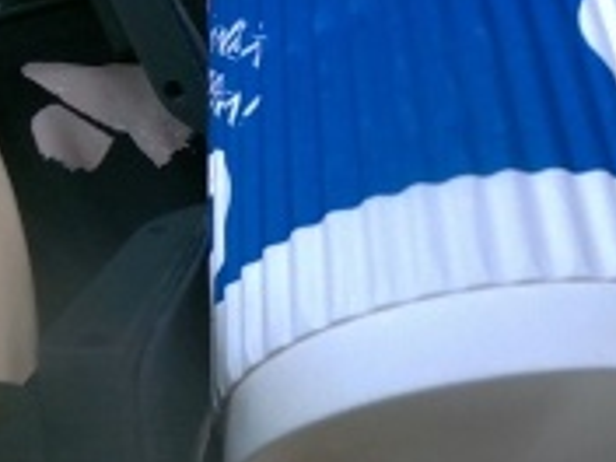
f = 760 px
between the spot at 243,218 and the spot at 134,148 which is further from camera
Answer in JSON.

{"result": "spot at 134,148"}

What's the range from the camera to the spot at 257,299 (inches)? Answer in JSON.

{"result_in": 2.6}

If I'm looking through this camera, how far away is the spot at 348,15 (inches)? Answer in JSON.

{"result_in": 2.7}

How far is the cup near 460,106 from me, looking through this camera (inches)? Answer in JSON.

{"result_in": 2.4}

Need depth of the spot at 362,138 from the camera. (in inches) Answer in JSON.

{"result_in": 2.5}

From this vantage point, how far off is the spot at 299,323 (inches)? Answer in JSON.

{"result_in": 2.4}

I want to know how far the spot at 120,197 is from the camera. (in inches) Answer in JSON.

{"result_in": 12.8}

